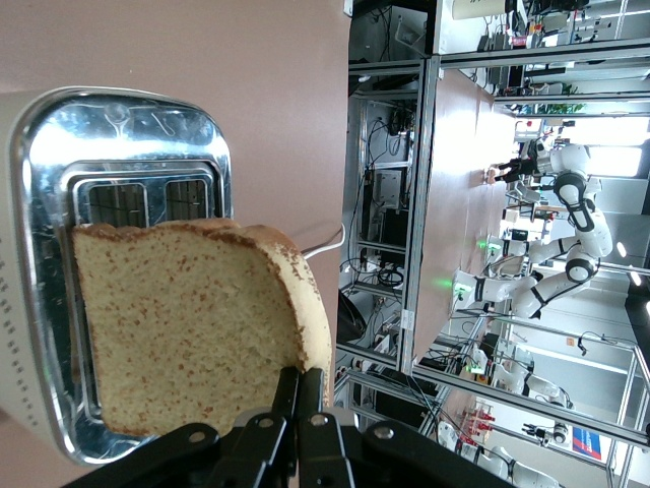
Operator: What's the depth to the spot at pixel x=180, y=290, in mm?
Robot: Approximately 182 mm
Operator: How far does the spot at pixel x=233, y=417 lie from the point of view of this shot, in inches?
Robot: Approximately 7.0 in
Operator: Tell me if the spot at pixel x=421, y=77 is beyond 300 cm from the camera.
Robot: No
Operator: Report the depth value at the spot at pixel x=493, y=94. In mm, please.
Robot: Approximately 2246 mm
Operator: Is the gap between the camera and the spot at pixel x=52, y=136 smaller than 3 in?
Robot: No
